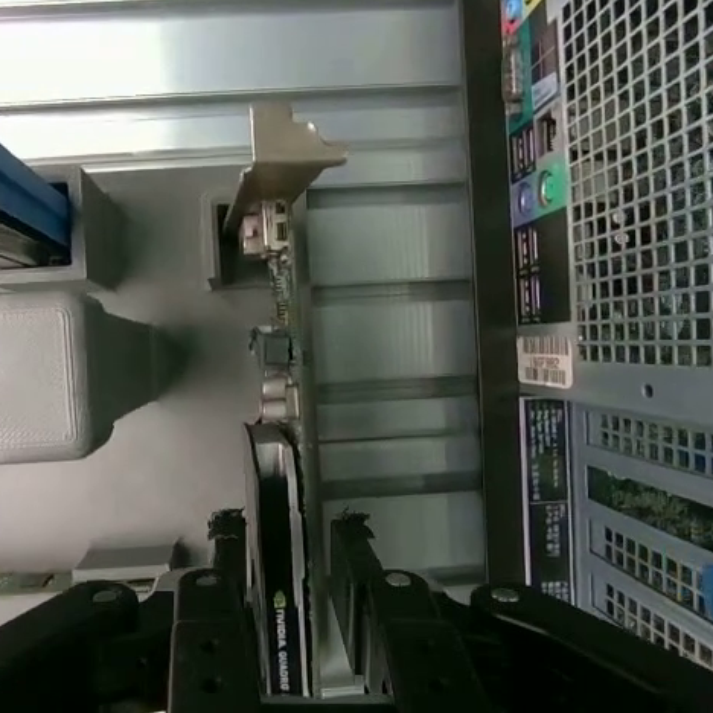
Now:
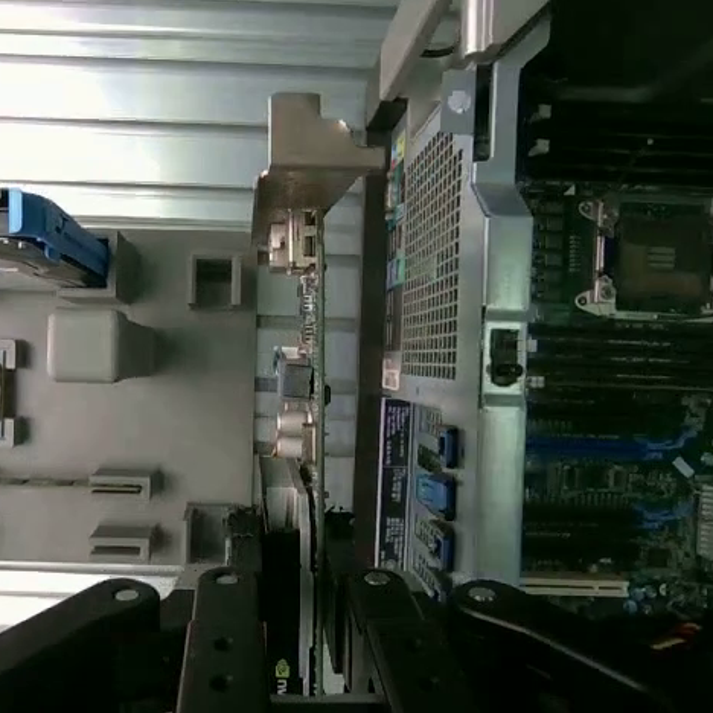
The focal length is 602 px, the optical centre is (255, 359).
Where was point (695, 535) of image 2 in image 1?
out of view
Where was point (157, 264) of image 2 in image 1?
[154, 223]
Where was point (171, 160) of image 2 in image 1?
[155, 60]
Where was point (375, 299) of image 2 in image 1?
[497, 244]
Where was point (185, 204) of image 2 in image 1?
[182, 127]
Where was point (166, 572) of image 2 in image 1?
hidden
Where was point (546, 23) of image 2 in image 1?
out of view
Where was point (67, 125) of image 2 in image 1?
out of view
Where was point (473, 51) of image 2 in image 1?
out of view
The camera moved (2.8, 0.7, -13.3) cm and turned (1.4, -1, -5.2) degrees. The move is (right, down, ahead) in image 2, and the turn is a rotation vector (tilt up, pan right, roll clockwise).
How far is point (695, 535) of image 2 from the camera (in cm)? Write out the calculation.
In image 1: out of view, so can't triangulate
Depth by eye ≈ 36.0 cm
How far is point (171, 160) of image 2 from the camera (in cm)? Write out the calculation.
In image 1: (155, 60)
Lens distortion: small
Without the rotation = (155, 60) rotated by (-1.4, 1, 5.2) degrees = (193, 72)
Disparity in y = 72 − 160 = -88 px
Pixels from centre = 72 − 359 = -287 px
Depth = (focal length × move down − pixels from centre × move ahead) / disparity = (602 × 0.7 − (-287) × (-13.3)) / (-88) = (421.4 − 3817.1) / (-88) = -3395.7 / (-88) = 38.6 cm
